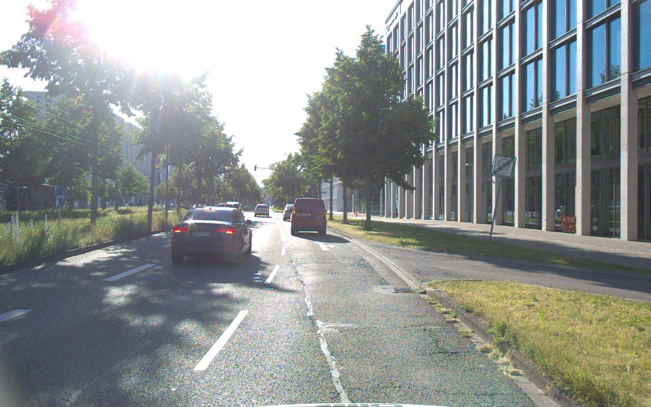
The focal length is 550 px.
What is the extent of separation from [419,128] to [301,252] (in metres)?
14.3

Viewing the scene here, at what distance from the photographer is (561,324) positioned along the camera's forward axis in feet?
20.5

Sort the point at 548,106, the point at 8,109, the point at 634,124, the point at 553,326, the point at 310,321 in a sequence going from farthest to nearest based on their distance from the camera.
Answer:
the point at 8,109 → the point at 548,106 → the point at 634,124 → the point at 310,321 → the point at 553,326

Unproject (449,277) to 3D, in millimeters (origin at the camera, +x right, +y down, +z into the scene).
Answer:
(2405, 1488, 11091)

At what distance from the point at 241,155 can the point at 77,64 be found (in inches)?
1598

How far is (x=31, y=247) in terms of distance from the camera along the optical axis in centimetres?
1311

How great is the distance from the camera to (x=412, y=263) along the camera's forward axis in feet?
49.0

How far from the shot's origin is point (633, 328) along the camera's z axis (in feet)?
20.9

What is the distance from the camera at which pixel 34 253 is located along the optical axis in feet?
41.9

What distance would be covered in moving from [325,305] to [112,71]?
15312 mm

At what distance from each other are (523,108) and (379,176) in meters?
11.3

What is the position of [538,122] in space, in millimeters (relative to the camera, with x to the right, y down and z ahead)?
(13605, -4804, 35801)

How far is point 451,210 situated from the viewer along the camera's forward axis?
5147cm

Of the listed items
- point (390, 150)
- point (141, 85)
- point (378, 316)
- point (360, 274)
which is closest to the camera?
point (378, 316)

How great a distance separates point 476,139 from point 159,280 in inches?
1458

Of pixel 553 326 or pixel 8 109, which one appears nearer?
pixel 553 326

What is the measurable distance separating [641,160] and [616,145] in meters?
3.74

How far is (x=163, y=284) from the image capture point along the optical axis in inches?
406

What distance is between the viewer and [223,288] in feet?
32.9

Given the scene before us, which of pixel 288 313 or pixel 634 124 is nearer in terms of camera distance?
pixel 288 313

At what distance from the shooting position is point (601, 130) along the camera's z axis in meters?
33.3

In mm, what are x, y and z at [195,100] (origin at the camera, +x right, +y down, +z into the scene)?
(-7467, -5213, 30170)

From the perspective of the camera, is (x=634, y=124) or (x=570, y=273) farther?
(x=634, y=124)
